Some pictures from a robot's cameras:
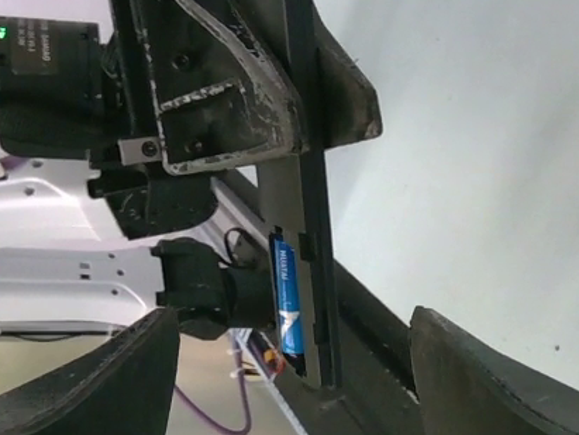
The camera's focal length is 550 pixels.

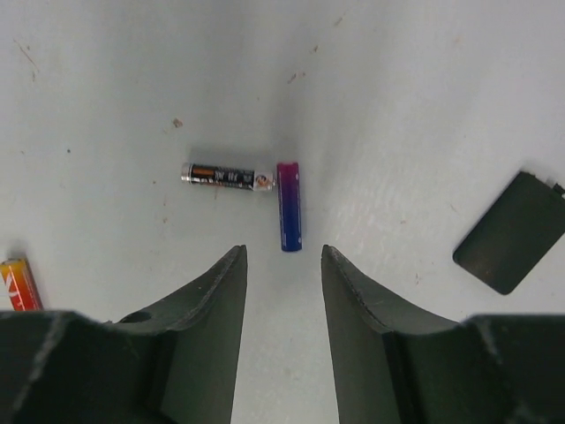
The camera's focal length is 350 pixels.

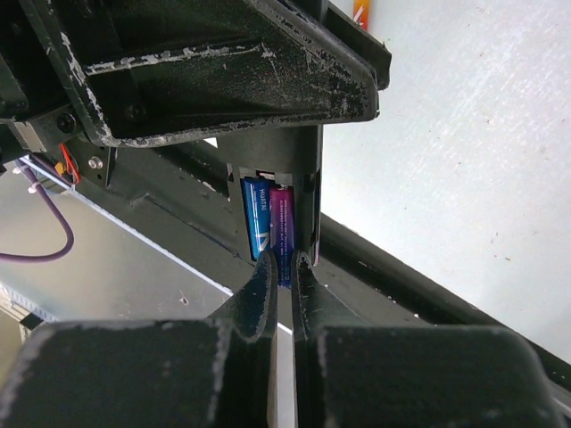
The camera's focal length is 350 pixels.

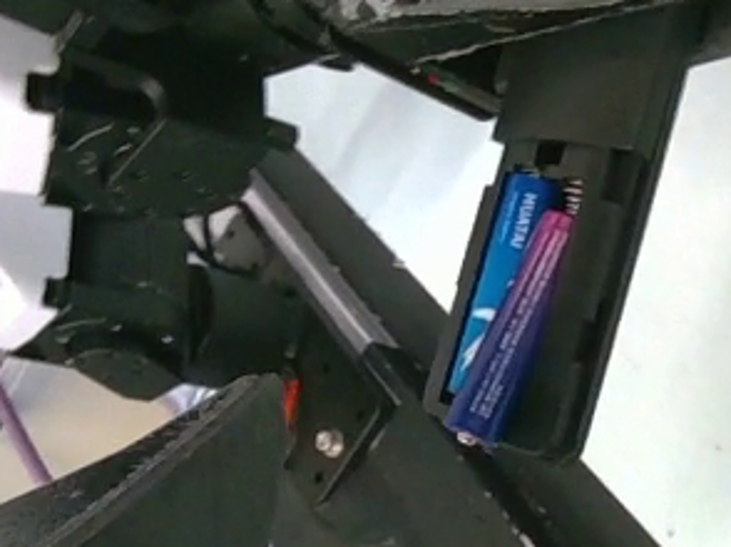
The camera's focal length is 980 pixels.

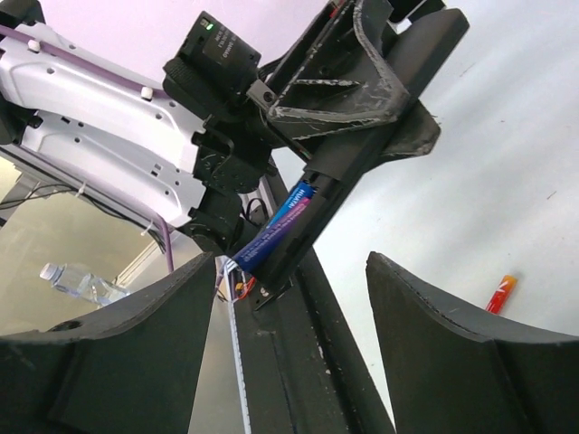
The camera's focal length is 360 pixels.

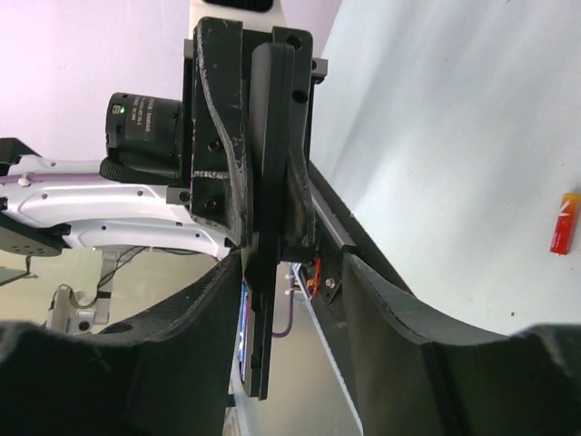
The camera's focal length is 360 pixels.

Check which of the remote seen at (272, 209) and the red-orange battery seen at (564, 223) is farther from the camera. red-orange battery
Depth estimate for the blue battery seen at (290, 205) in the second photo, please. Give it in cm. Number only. 16.2
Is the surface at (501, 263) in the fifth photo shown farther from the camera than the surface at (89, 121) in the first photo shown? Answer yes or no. Yes.
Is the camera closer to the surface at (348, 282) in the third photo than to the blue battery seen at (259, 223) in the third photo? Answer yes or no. No.
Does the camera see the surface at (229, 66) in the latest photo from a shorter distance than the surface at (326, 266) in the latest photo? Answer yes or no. Yes.
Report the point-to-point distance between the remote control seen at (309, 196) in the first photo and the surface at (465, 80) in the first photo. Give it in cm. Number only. 32.0
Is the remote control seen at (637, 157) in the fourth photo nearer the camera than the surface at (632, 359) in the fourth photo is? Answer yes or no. Yes.
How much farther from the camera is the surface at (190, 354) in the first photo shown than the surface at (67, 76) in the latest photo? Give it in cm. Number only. 14.5
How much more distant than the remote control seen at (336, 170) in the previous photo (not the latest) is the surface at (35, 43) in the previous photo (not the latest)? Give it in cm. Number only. 14.3
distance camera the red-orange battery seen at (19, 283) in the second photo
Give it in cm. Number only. 16.8
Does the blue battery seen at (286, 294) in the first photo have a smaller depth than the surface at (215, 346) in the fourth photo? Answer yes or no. Yes.
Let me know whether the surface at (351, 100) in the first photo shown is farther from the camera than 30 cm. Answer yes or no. No.
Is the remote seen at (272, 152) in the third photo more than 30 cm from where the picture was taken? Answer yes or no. No.
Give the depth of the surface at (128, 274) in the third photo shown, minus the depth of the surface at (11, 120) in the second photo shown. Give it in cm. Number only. 31.7
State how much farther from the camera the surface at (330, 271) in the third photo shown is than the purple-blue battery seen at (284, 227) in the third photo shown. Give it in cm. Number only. 20.5
